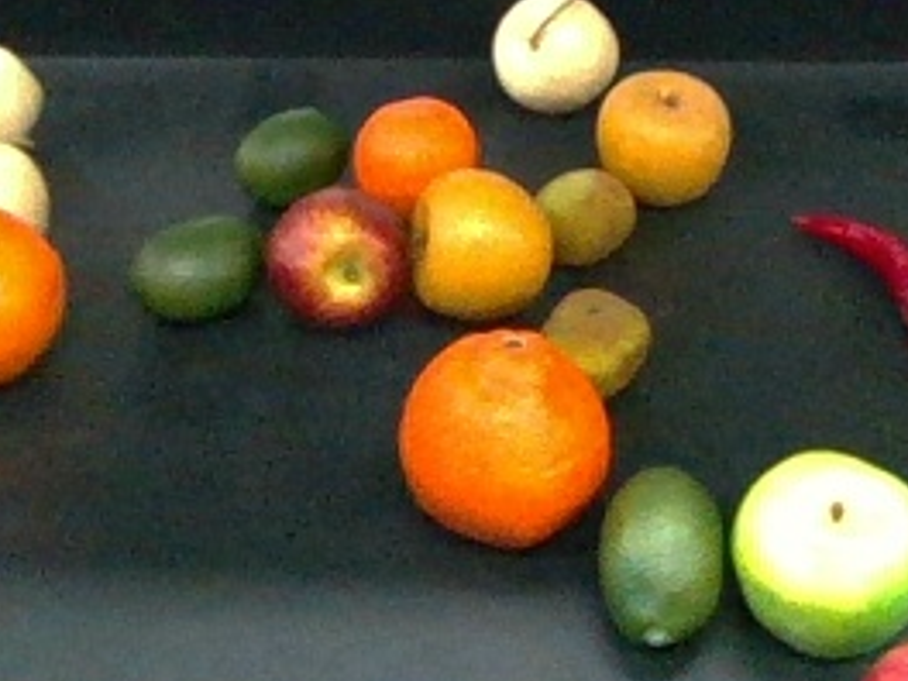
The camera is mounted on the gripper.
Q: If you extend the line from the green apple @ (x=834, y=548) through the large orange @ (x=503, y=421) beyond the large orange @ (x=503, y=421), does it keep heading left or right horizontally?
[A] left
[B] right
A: A
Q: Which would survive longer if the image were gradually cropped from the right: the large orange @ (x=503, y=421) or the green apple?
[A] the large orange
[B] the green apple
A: A
